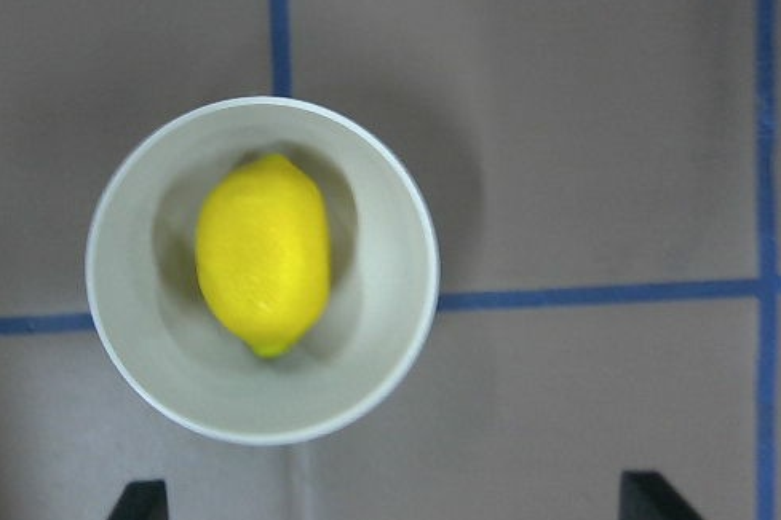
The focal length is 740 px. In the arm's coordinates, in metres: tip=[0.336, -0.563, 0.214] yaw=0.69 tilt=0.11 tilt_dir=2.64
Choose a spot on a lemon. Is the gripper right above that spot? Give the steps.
Lemon: at (261, 228)
Spot straight below the gripper: (378, 343)
Offset right in the picture ≈ -0.051 m
Offset up in the picture ≈ 0.055 m
Picture right, in the arm's axes = (cos(yaw), sin(yaw)) = (cos(0.69), sin(0.69)) = (0.771, 0.637)
Picture up, in the arm's axes = (-sin(yaw), cos(yaw)) = (-0.637, 0.771)
Move = offset right × picture right + offset up × picture up = -0.051 × (0.771, 0.637) + 0.055 × (-0.637, 0.771) = (-0.074, 0.010) m
Target = tip + move = (0.336, -0.563) + (-0.074, 0.010) = (0.262, -0.553) m
Length of the move = √((-0.074)² + 0.010²) = 0.075 m
Lined up (within 0.02 m)? 0.075 ≥ 0.02, so no
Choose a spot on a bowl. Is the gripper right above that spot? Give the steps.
Bowl: at (194, 372)
Spot straight below the gripper: (378, 343)
Offset right in the picture ≈ -0.089 m
Offset up in the picture ≈ -0.013 m
Picture right, in the arm's axes = (cos(yaw), sin(yaw)) = (cos(0.69), sin(0.69)) = (0.771, 0.637)
Picture up, in the arm's axes = (-sin(yaw), cos(yaw)) = (-0.637, 0.771)
Move = offset right × picture right + offset up × picture up = -0.089 × (0.771, 0.637) + (-0.013) × (-0.637, 0.771) = (-0.060, -0.067) m
Target = tip + move = (0.336, -0.563) + (-0.060, -0.067) = (0.276, -0.630) m
Length of the move = √((-0.060)² + (-0.067)²) = 0.090 m
Lined up (within 0.02 m)? 0.090 ≥ 0.02, so no
